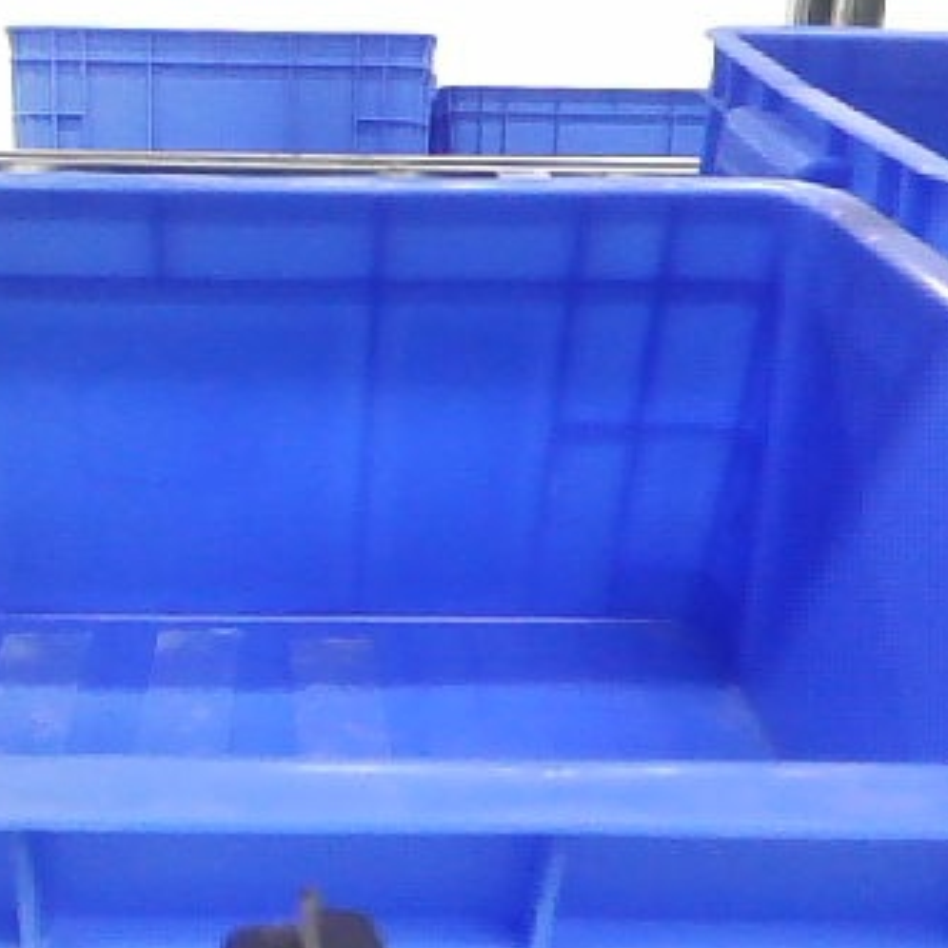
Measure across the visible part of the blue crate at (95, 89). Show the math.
True span ~ 34.1 cm
Edges: (14, 87), (428, 96)
Apparent span = sqrt((428 - 14)**2 + (96 - 87)**2) = 414 px
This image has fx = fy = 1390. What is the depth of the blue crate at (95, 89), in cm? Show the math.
Depth = focal length * true span / apparent span = 1390 * 34.1 / 414 = 114.5 cm
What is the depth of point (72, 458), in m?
0.462
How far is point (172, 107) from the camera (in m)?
1.156
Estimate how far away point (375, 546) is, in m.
0.477
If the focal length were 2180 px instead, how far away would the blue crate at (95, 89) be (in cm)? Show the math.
Depth = focal length * true span / apparent span = 2180 * 34.1 / 414 = 179.6 cm
